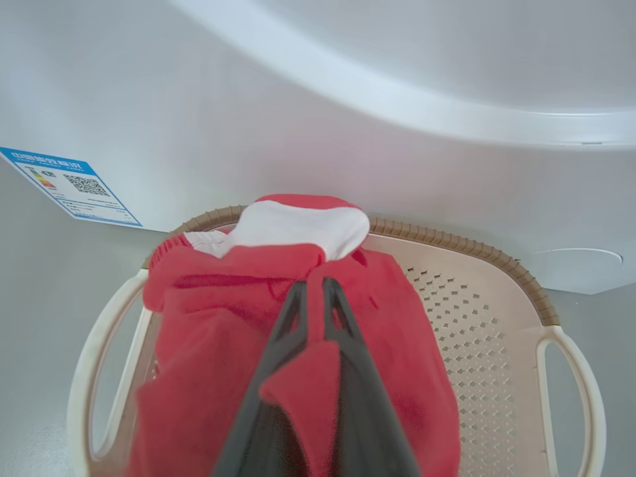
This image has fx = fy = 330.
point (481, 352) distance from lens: 26.6 cm
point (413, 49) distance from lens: 15.4 cm
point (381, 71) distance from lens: 16.5 cm
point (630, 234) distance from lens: 26.0 cm
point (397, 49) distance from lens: 15.5 cm
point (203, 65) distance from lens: 15.1 cm
